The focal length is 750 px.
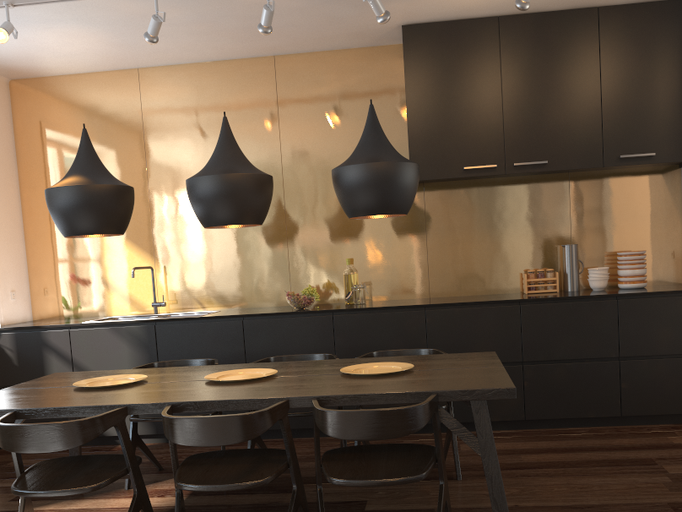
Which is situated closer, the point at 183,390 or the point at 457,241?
the point at 183,390

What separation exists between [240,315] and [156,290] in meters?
1.13

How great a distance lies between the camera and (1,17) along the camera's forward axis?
4.68 metres

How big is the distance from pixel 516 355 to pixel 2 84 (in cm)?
442

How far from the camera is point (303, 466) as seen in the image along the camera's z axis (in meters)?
4.39

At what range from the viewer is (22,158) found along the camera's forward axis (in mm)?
6101

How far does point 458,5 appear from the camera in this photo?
4.92 metres

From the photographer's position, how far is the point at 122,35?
514 cm

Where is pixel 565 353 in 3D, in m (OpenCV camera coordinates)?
(1.49, 0.64, 4.87)

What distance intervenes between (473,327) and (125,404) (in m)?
2.58

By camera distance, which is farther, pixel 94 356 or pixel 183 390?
pixel 94 356

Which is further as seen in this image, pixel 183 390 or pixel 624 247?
pixel 624 247

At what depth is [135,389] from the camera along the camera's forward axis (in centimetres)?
346

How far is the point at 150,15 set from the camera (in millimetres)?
4793

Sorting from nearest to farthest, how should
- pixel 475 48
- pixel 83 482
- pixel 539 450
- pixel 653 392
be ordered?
pixel 83 482 < pixel 539 450 < pixel 653 392 < pixel 475 48

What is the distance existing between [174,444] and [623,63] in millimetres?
3842

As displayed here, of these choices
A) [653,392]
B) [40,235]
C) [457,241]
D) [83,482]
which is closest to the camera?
[83,482]

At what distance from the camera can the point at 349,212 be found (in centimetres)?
347

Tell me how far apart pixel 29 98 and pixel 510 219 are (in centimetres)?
386

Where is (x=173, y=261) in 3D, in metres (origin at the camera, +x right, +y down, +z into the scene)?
(-1.32, 0.05, 5.95)

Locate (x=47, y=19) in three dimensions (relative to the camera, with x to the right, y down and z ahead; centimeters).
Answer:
(-178, -143, 475)

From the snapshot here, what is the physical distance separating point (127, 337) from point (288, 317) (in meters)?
1.15

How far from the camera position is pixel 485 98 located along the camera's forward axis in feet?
16.9
